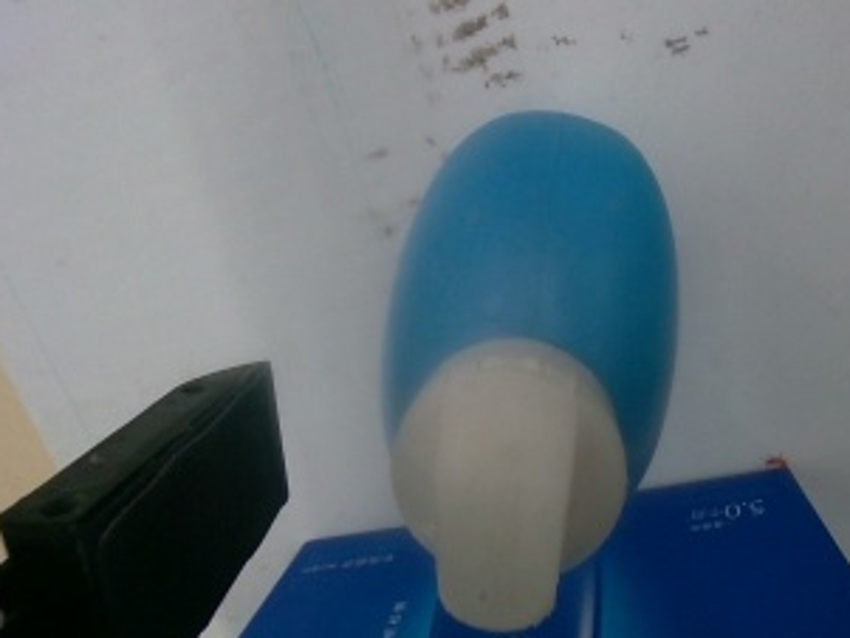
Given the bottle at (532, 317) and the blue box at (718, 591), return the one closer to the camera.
the bottle
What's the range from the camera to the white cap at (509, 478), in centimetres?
about 7.7 cm
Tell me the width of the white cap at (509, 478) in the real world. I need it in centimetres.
about 3.1 cm
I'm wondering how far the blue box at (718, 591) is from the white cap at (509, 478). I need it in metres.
about 0.180 m
